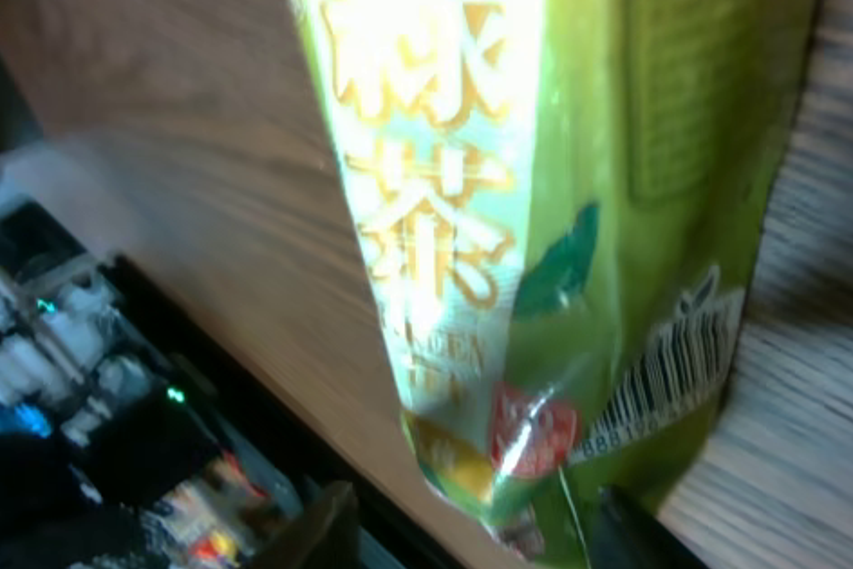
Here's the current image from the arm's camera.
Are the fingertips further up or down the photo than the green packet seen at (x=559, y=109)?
down
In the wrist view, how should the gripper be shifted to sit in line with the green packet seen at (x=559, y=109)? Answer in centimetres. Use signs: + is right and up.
(+0.9, +6.4)
